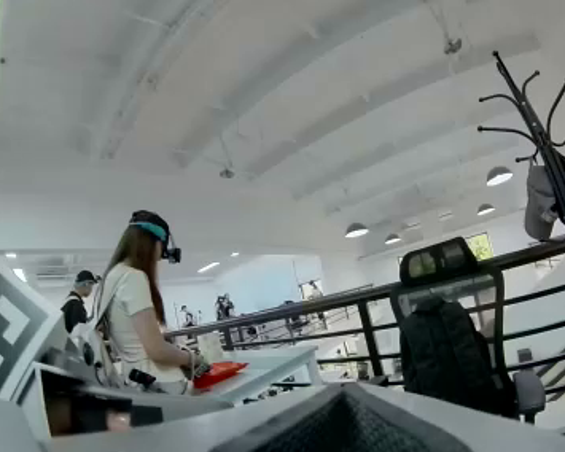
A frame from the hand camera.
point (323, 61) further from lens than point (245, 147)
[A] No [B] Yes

[A] No

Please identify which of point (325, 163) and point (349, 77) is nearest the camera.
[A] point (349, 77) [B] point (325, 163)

[A] point (349, 77)

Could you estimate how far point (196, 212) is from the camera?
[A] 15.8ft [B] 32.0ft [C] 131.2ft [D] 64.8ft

[A] 15.8ft

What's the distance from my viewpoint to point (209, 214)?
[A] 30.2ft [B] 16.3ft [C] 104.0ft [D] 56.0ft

[B] 16.3ft

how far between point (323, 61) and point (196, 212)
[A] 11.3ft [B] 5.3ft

[A] 11.3ft

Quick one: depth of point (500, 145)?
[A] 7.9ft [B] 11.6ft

[B] 11.6ft

